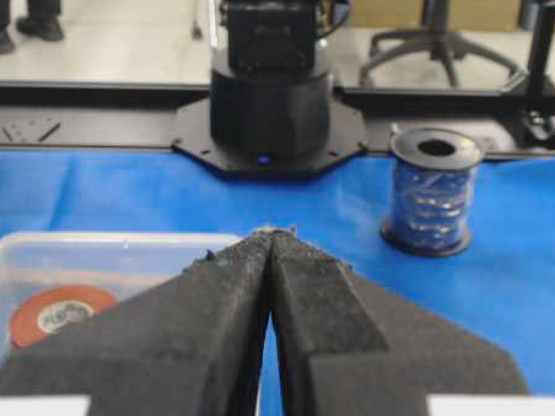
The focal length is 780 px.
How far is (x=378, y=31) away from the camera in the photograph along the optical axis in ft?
10.532

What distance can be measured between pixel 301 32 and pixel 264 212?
16.6 cm

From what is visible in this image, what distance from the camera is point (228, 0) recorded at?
70.0 centimetres

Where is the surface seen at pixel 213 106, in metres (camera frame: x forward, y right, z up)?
(0.767, -0.063, 0.100)

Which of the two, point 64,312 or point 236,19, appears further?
point 236,19

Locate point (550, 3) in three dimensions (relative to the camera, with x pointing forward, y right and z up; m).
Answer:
(0.774, 0.268, 0.201)

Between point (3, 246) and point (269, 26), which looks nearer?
point (3, 246)

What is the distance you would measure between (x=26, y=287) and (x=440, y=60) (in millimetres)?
2618

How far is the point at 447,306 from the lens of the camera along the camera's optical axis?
1.913 feet

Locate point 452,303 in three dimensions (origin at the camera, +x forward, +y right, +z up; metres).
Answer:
(0.585, 0.131, -0.072)

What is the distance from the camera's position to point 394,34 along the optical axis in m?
3.056

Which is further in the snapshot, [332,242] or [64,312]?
[332,242]

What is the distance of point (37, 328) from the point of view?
0.428 meters

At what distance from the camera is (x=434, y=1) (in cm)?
287.5

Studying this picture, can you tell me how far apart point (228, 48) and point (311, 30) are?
0.079 metres

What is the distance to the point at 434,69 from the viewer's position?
296.2 cm

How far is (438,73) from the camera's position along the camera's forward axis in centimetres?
295.5

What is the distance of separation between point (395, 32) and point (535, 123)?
228.1cm

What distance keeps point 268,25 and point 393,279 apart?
253mm

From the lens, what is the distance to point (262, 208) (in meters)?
0.693

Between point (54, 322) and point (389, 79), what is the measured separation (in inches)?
103.67
